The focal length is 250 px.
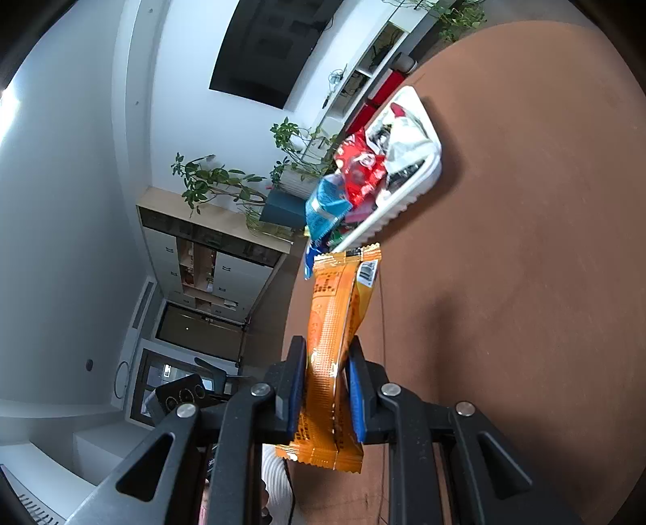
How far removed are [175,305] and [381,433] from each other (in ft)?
20.265

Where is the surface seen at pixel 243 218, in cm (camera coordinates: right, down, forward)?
(-108.4, -82.7, 311.4)

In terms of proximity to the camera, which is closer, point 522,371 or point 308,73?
point 522,371

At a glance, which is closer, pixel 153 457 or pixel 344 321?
pixel 153 457

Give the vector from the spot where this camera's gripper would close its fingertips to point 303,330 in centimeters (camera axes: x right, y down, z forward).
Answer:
(-4.1, 5.2, 30.8)

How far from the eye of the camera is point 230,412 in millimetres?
64

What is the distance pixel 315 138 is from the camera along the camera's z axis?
194.7 centimetres

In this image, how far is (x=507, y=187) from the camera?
0.127 m

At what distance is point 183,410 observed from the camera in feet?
0.205

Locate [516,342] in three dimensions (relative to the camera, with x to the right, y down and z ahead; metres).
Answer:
(0.102, 0.033, 0.101)

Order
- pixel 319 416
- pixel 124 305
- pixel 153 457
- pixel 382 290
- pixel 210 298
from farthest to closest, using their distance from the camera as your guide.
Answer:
1. pixel 210 298
2. pixel 124 305
3. pixel 382 290
4. pixel 319 416
5. pixel 153 457

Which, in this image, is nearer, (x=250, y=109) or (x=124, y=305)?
(x=250, y=109)

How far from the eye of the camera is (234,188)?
2.571 metres

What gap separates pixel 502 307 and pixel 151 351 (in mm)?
5348

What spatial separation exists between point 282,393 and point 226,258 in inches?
150.75

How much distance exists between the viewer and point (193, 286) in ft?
14.704

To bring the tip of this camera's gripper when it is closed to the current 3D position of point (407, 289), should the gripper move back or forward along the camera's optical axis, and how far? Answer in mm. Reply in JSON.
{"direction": "forward", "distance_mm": 80}

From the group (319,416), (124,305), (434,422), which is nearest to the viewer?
(434,422)

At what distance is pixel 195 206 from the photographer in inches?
100.09

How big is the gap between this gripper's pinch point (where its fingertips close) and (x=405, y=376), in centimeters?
8.5

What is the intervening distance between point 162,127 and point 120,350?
12.972 ft

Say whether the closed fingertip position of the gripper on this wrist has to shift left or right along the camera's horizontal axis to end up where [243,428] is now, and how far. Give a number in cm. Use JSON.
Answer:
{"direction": "left", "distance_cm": 2.4}

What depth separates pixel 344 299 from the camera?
0.112 meters

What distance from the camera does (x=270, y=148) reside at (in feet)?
7.481

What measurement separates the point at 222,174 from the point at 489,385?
280.6 cm

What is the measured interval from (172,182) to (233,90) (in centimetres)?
155.9

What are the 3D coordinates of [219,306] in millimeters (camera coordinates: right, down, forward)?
(-2242, 557, 4947)
